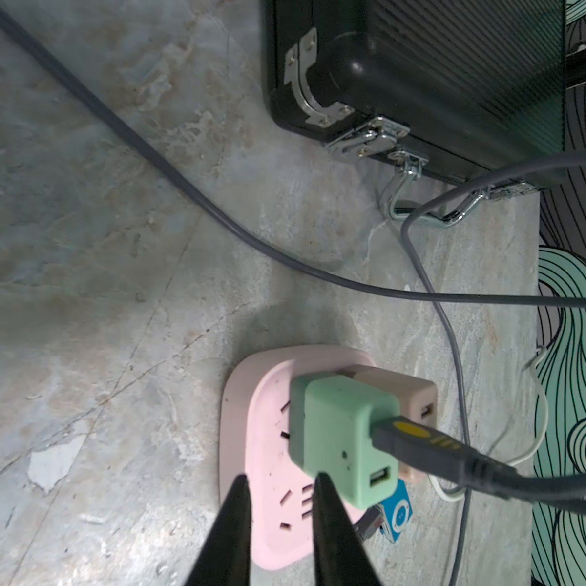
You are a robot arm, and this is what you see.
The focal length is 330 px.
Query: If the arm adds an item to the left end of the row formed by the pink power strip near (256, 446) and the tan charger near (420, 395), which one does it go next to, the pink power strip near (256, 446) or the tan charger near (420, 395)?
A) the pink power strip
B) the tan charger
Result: A)
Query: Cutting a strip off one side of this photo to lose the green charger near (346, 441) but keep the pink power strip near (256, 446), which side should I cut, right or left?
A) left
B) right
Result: B)
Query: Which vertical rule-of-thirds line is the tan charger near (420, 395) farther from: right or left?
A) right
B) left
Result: B)
